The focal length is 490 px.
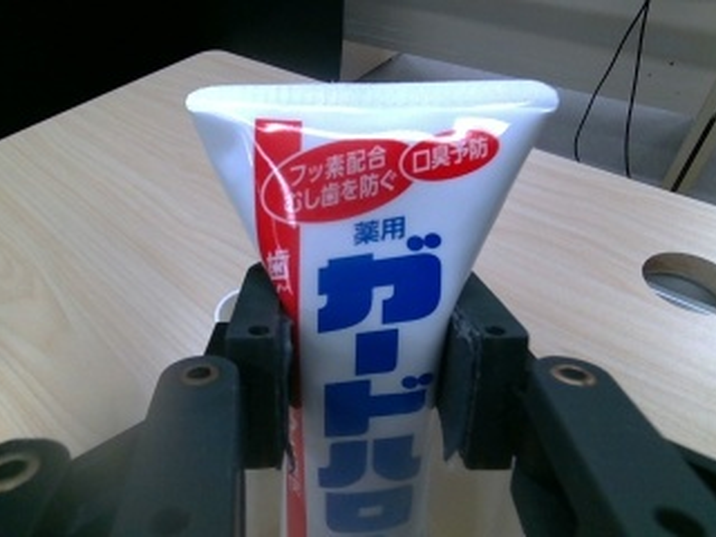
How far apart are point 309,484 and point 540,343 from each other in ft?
0.675

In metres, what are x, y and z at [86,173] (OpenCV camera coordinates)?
(-0.236, -0.083, 0.401)

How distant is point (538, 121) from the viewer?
74mm

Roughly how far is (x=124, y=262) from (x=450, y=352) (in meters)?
0.294

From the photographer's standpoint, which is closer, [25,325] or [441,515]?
[441,515]

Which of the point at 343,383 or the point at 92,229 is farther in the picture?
the point at 92,229

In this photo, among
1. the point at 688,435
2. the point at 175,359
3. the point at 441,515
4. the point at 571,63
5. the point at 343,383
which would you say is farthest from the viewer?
the point at 571,63

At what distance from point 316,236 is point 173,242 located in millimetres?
287

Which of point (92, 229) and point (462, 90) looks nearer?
point (462, 90)

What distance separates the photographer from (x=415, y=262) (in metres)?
0.079

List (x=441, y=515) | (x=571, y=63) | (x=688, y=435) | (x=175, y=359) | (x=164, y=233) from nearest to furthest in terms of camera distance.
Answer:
(x=441, y=515)
(x=688, y=435)
(x=175, y=359)
(x=164, y=233)
(x=571, y=63)

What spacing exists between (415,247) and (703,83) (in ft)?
4.646

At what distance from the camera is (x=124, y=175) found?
1.304 feet

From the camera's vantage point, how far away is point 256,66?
0.554 meters

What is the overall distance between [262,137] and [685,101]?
144.6 centimetres

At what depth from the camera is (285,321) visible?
80mm

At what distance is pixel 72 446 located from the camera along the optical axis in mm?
227

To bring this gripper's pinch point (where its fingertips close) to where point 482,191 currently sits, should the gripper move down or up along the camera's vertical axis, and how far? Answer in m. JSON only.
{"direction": "up", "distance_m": 0.018}

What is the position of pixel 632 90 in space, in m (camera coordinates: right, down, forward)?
(0.673, -0.440, 1.262)

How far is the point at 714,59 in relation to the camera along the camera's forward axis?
1.142 meters

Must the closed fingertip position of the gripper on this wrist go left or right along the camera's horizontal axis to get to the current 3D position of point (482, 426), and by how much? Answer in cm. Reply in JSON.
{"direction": "right", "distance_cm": 2.2}

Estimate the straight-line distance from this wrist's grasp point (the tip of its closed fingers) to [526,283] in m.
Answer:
0.216

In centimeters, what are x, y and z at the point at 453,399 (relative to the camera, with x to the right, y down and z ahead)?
(1.6, 2.3, 8.5)

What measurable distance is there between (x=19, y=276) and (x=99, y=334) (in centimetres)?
9.3

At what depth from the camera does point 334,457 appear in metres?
0.092

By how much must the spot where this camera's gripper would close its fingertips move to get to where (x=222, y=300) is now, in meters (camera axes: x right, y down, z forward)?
(-0.081, 0.013, 0.179)

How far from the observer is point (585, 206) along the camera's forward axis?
1.154 ft
